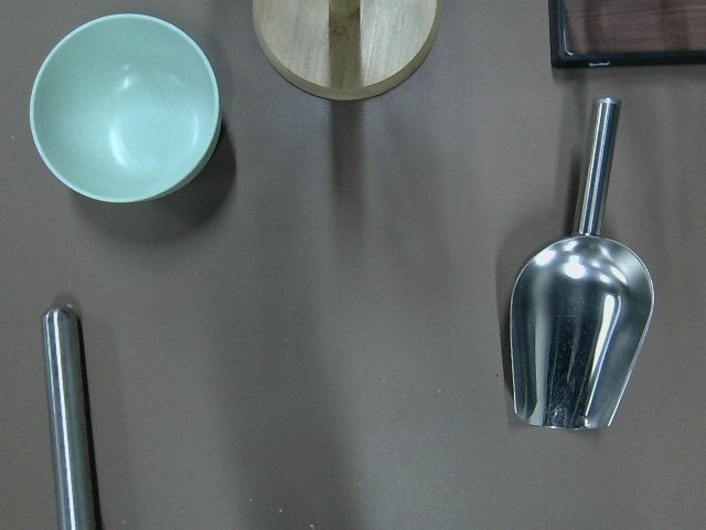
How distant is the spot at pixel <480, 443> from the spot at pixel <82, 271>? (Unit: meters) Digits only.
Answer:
0.339
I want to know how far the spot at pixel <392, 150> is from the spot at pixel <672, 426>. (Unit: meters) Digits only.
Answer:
0.299
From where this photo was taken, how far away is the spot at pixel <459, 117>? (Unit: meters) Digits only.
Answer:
0.401
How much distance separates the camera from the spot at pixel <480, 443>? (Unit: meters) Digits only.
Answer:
0.387
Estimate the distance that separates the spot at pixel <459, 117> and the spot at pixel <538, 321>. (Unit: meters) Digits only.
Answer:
0.168
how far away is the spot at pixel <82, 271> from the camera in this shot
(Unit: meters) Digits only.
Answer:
0.405
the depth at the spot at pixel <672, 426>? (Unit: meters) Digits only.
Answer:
0.383
